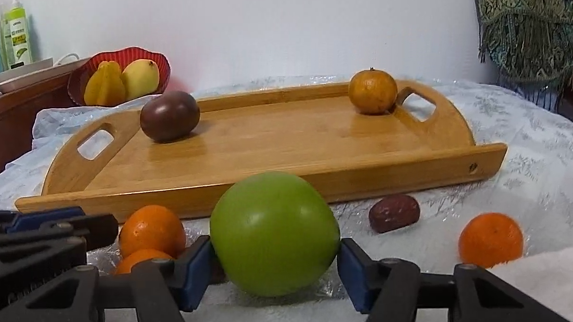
Question: Which one, the green fruit at 274,231 or the dark purple fruit at 168,116, is not the rightmost of the two?
Answer: The dark purple fruit.

Question: In a camera coordinate system whose z axis points into the scene, would the dark purple fruit at 168,116 sit at a higher z than the green fruit at 274,231?
Answer: Yes.

Question: If y counts upward from the bottom of the image, does min(y of the dark purple fruit at 168,116, y of the green fruit at 274,231) equal the y of the dark purple fruit at 168,116?
Answer: No.

Question: For which would a laser rangefinder at the camera measure a shorter light flight time: the dark purple fruit at 168,116 or the orange at 492,237?
Answer: The orange.

Question: From the viewpoint of someone standing in front of the camera but facing away from the lens, on which side, right or left, does the green fruit at 274,231 sit relative to the orange at 492,237?
Answer: Left.

Question: To crop the dark purple fruit at 168,116 out of the photo while keeping the green fruit at 274,231, which edge should you trim from: bottom or top?
Answer: Top.

